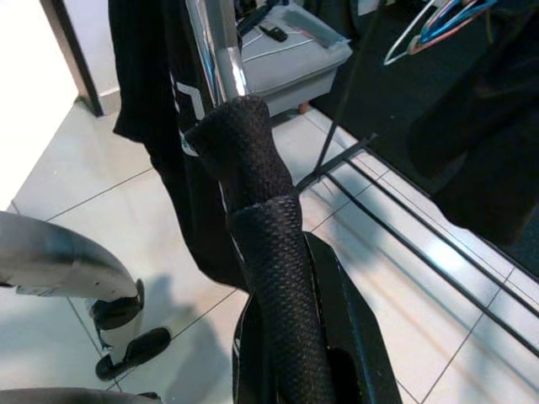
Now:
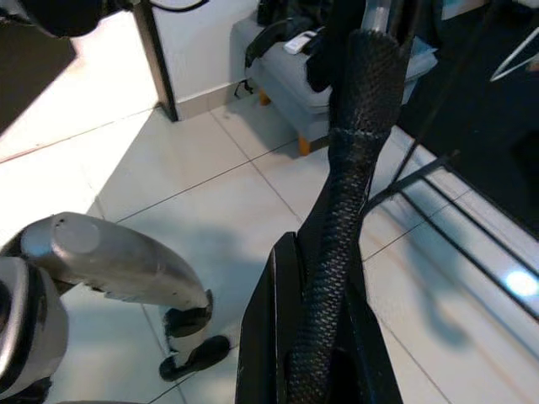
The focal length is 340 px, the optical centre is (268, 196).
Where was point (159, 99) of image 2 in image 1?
[79, 93]
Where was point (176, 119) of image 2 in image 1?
[100, 113]
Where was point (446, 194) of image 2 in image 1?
[369, 174]
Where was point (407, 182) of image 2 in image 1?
[332, 165]
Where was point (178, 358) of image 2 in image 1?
[114, 354]
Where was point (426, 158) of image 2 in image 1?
[348, 141]
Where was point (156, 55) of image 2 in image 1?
[71, 45]
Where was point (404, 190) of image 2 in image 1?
[330, 173]
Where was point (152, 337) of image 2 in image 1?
[87, 337]
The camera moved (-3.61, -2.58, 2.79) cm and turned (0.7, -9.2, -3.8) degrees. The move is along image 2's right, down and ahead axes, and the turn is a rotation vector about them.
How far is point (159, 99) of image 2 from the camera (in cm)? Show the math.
In image 1: (79, 93)
Lens distortion: small
Without the rotation = (79, 93) rotated by (-0.7, 9.2, 3.8) degrees = (152, 95)
Disparity in x = 152 − 159 = -7 px, too small to triangulate
Estimated depth ≈ 132.5 cm
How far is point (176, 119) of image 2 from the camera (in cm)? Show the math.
In image 1: (100, 113)
Lens distortion: small
Without the rotation = (100, 113) rotated by (-0.7, 9.2, 3.8) degrees = (169, 114)
Disparity in x = 169 − 176 = -7 px, too small to triangulate
Estimated depth ≈ 133.4 cm
